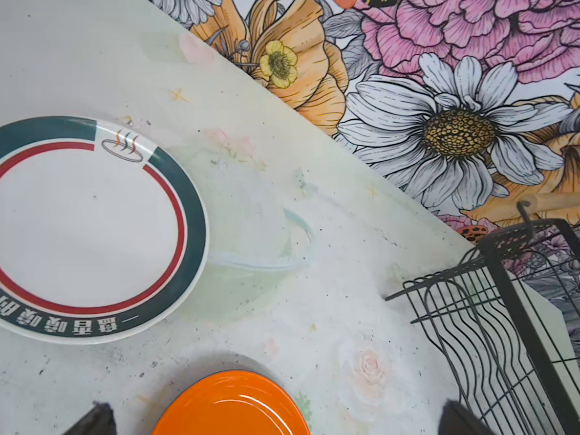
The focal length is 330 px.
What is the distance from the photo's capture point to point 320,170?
50.3cm

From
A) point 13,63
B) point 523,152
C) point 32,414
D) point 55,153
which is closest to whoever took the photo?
point 32,414

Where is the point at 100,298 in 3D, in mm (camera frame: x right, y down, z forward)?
(-140, 56, 236)

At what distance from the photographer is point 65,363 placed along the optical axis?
0.758 ft

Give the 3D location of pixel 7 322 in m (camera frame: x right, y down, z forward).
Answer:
(-0.171, 0.060, 0.191)

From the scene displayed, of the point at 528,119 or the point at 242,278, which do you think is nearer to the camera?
the point at 242,278

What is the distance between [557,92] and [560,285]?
1.577ft

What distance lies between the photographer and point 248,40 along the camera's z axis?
47.8 cm

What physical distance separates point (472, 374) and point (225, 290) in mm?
399

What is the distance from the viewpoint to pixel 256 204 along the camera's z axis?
1.321 ft

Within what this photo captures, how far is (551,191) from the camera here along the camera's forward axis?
1.868 feet

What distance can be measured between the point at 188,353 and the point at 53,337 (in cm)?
10.9

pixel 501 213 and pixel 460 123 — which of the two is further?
pixel 501 213

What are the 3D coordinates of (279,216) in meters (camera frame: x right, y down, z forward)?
(-0.014, -0.001, 0.416)

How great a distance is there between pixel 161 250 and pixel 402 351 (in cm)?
32.8

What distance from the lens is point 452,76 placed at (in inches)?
18.30

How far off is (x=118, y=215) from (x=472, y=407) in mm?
504

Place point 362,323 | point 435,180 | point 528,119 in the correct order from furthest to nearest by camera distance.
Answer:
point 435,180 > point 528,119 > point 362,323

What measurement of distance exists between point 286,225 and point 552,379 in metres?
0.295

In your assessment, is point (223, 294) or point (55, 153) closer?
point (55, 153)

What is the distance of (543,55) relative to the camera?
0.430m

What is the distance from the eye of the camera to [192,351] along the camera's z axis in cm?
28.3

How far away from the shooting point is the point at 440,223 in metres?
0.635
